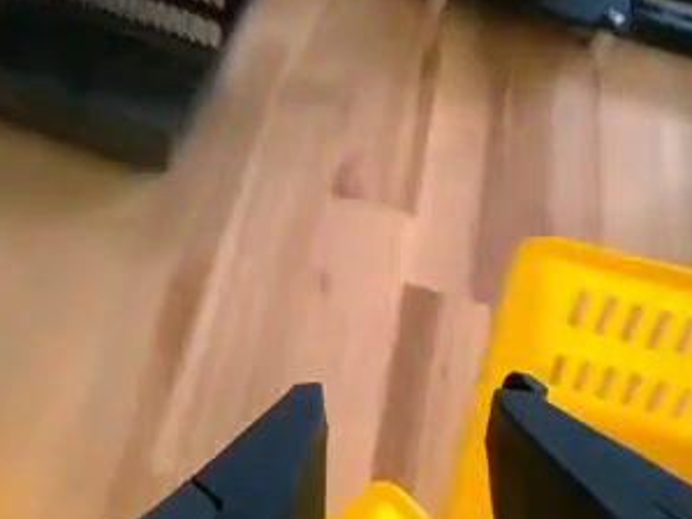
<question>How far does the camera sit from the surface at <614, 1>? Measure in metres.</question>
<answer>About 0.464 metres</answer>
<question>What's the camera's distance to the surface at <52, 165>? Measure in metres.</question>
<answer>About 0.355 metres</answer>
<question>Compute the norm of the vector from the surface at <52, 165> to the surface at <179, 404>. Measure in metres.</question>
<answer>About 0.135 metres</answer>
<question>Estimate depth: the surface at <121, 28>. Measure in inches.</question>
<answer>About 15.9 inches</answer>
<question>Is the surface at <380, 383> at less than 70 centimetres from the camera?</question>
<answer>Yep</answer>
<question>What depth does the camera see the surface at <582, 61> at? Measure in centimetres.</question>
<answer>About 46.5 centimetres</answer>
